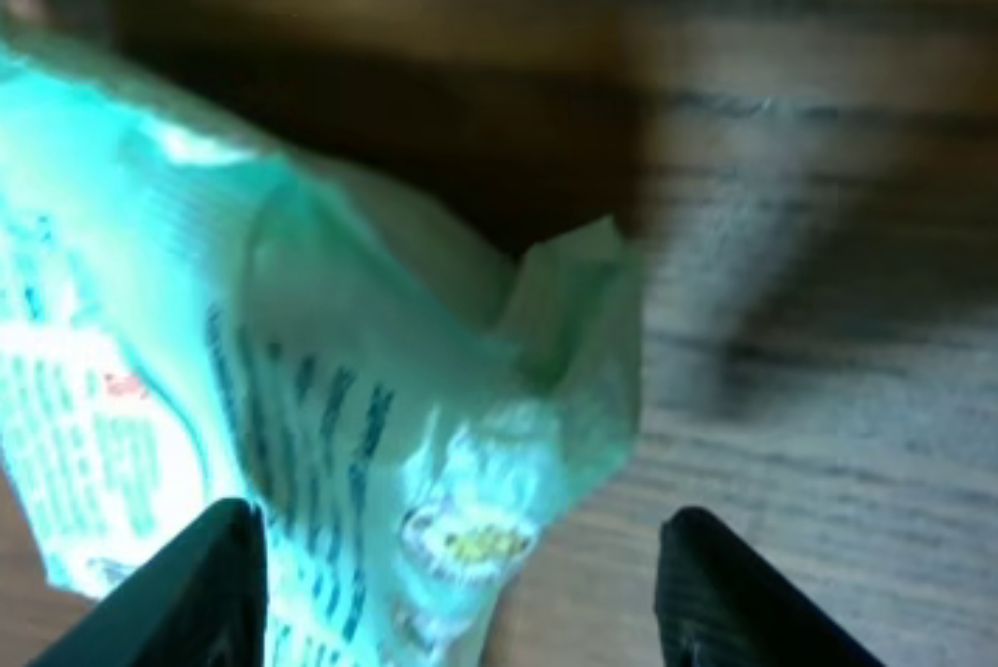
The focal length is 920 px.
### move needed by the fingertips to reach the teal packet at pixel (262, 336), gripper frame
Left by 0.8 in, up by 0.9 in, forward by 0.2 in

